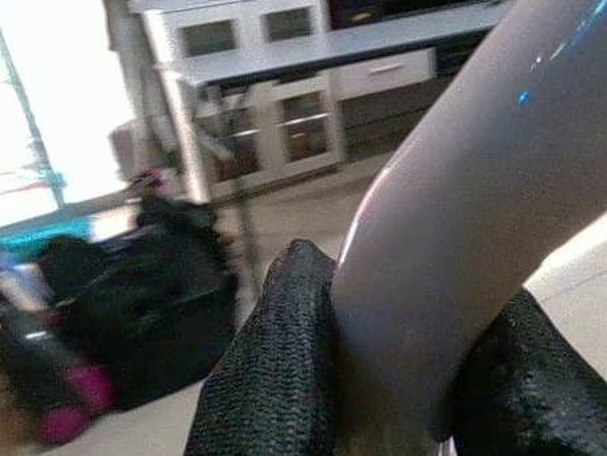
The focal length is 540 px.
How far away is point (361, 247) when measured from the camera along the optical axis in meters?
0.068

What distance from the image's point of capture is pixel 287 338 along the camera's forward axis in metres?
0.063

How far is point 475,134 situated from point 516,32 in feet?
0.042

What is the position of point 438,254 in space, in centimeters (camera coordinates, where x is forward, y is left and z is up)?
(6.1, -1.5, -0.3)

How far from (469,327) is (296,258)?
0.029 meters

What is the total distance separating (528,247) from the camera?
0.060 m

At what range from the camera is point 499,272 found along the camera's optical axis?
2.42 inches

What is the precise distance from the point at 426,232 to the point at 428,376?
20mm

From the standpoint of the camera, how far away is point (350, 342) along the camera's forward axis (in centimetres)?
7.1

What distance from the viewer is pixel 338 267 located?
0.073 metres

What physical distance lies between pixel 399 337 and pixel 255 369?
18 millimetres

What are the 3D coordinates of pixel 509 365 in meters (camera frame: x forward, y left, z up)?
(0.063, -0.024, -0.016)

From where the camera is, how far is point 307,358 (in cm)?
6.1

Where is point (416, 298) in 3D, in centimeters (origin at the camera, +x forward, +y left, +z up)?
(6.4, -1.3, -0.8)

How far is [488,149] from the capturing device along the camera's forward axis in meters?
0.058

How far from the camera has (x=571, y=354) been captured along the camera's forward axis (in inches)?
2.50
